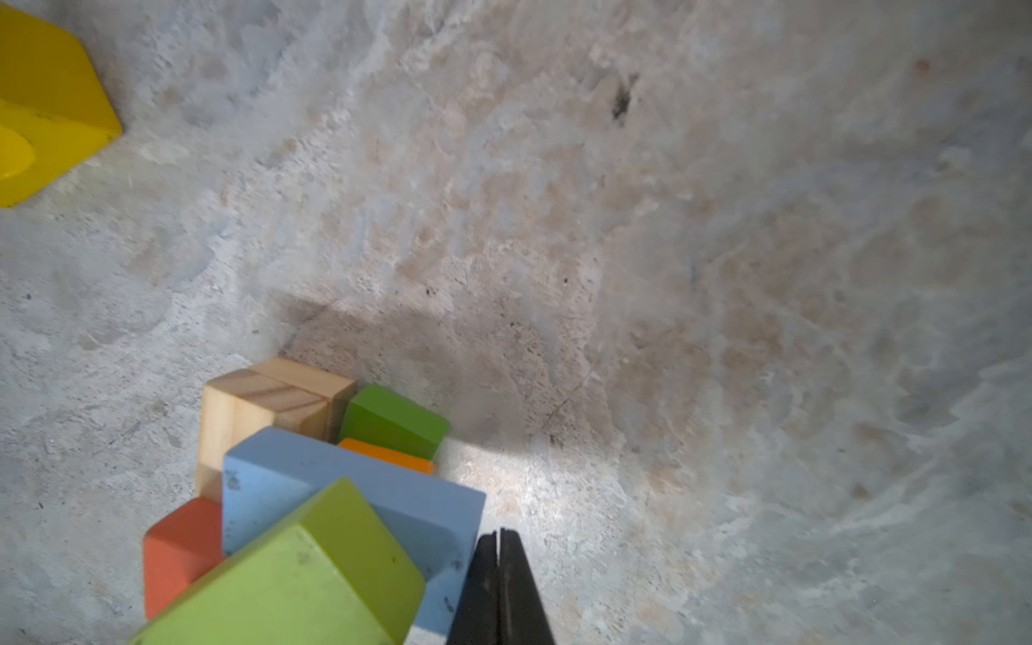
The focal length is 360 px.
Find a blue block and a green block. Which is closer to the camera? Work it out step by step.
Blue block: pixel (277, 466), depth ≈ 8.3 cm
Green block: pixel (385, 420), depth ≈ 10.8 cm
Compare the depths: 8.3 < 10.8
Answer: blue block
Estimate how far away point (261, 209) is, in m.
0.116
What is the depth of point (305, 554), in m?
0.065
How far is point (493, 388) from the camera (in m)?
0.117
